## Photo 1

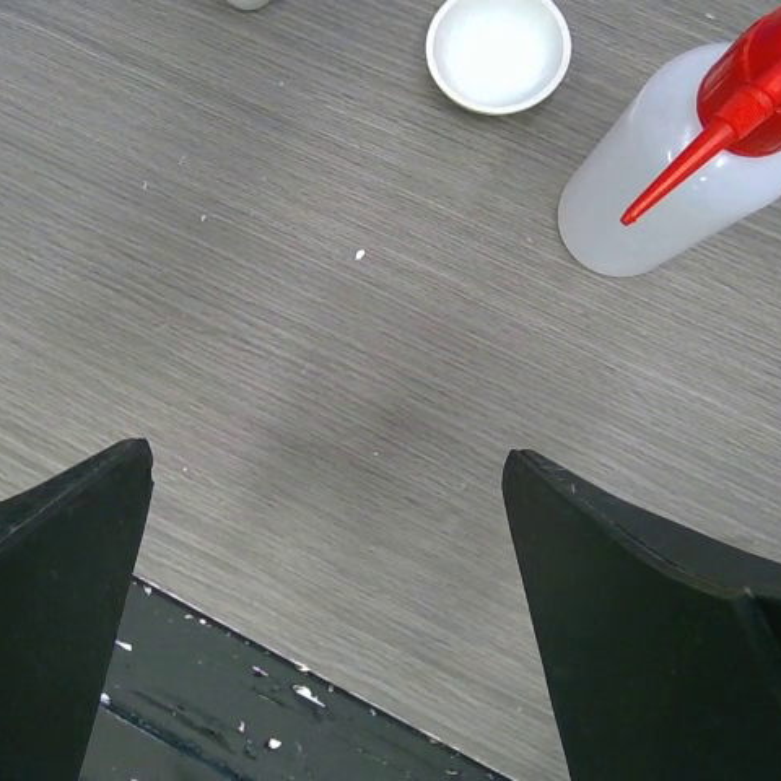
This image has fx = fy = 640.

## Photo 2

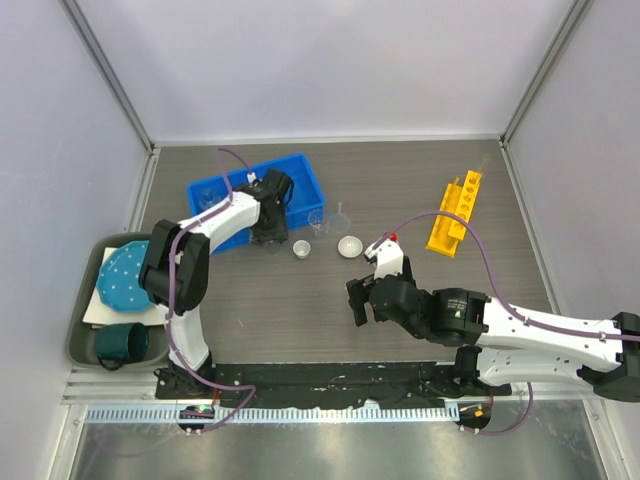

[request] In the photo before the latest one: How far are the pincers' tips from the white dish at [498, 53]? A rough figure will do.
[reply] Looks like 247 mm.
